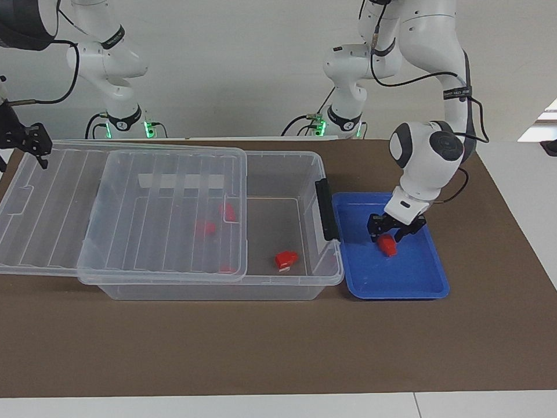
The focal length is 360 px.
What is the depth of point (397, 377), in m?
0.807
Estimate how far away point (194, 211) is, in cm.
85.6
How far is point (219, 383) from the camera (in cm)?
79.6
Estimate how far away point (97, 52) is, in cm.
107.8
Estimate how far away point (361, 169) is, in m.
1.174
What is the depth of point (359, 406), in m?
0.774
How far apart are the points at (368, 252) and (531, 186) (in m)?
0.655
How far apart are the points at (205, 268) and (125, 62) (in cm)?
70.3
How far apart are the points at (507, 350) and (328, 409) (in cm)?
46.5
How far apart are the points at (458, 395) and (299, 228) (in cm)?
53.5
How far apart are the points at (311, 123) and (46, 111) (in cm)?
136.5
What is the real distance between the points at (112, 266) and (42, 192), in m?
0.290
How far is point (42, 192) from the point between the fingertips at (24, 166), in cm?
15.6
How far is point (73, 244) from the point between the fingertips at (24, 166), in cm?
19.2
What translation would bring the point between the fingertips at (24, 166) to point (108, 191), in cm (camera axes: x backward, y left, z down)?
-14.9, -11.8, 4.5
